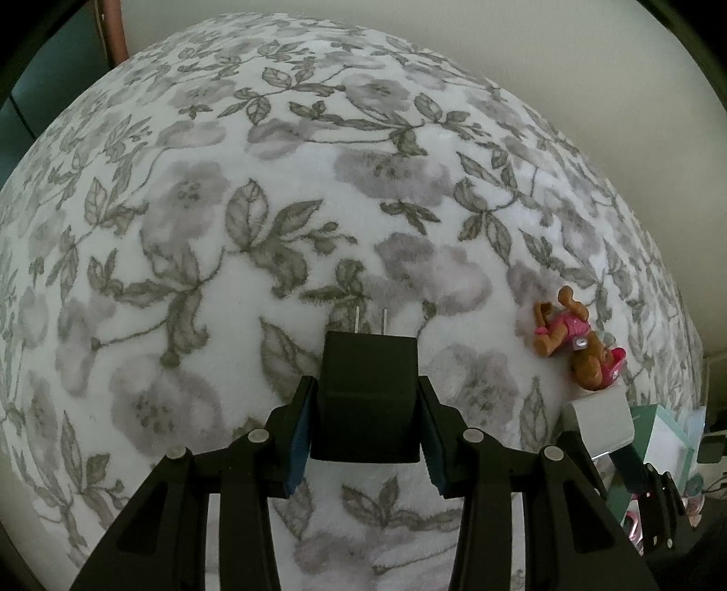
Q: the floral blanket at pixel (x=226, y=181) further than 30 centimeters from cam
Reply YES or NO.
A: NO
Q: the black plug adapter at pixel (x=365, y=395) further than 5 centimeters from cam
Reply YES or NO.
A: YES
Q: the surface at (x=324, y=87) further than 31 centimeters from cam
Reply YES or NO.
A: NO
